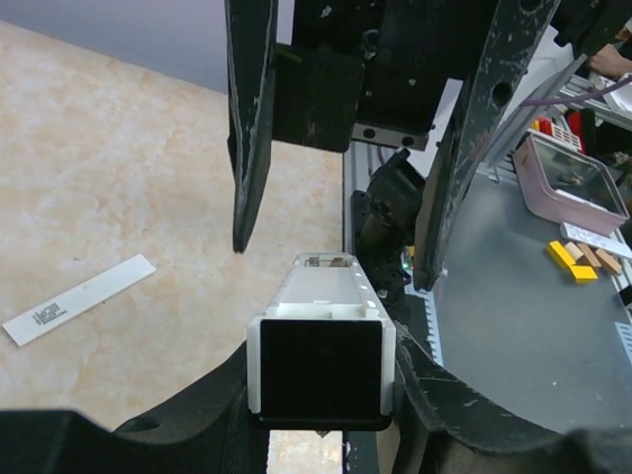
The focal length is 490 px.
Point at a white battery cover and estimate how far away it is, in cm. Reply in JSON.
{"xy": [79, 299], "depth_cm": 48.3}
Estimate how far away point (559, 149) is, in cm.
97.9
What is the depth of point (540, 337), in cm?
69.6
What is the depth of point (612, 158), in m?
1.583
